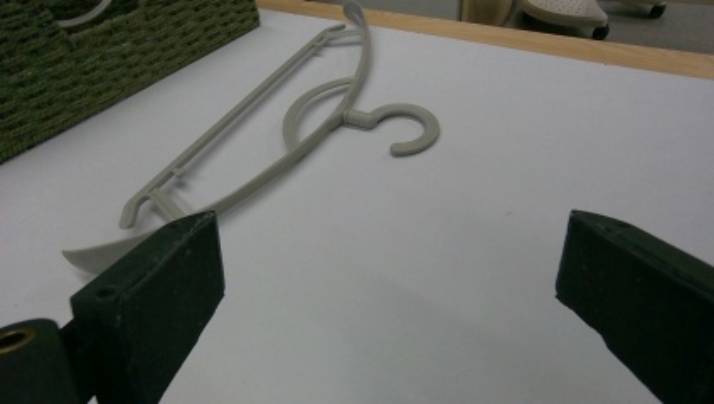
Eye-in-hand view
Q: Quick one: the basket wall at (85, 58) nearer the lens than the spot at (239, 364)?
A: Nope.
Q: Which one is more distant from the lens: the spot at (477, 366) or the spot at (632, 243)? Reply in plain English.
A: Out of the spot at (477, 366) and the spot at (632, 243), the one further from the camera is the spot at (477, 366).
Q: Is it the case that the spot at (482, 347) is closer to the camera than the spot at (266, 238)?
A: Yep.
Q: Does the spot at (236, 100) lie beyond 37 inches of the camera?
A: Nope.
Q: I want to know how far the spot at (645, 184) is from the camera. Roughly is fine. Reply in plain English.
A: The range from the camera to the spot at (645, 184) is 9 inches.
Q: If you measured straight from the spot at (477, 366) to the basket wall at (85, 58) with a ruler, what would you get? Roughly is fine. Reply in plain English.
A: The estimated distance from the basket wall at (85, 58) to the spot at (477, 366) is 17 inches.
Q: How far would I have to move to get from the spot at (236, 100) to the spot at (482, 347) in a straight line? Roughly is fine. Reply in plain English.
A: As the crow flies, the spot at (236, 100) to the spot at (482, 347) is 13 inches.
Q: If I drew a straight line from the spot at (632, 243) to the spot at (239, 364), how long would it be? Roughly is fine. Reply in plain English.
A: From the spot at (632, 243) to the spot at (239, 364) it is 7 inches.
